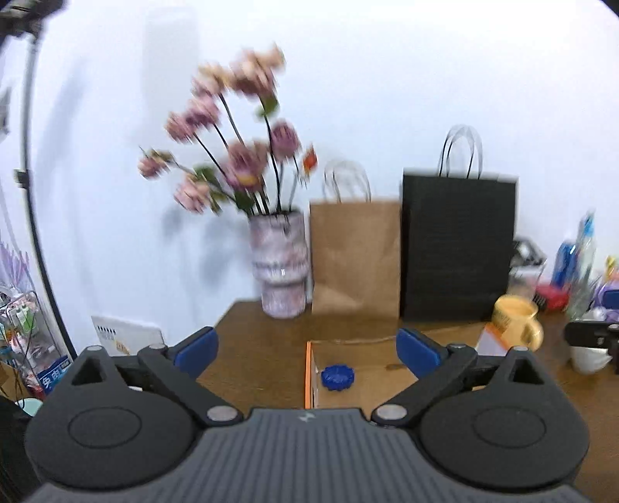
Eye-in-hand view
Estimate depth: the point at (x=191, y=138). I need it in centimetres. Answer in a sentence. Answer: It's about 52.8 cm away.
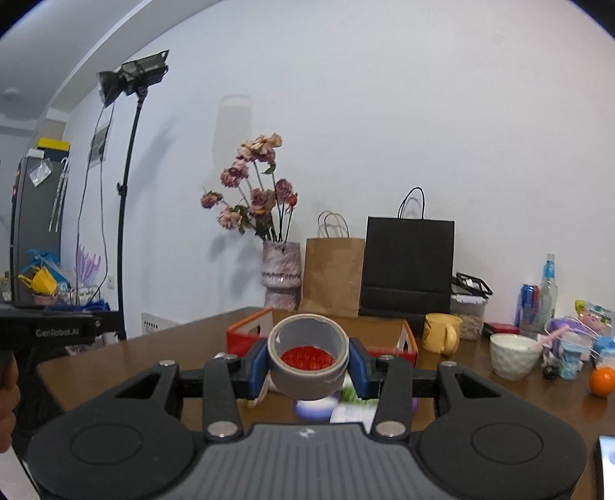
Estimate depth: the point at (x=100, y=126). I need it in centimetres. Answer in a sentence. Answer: It's about 159.6 cm away.
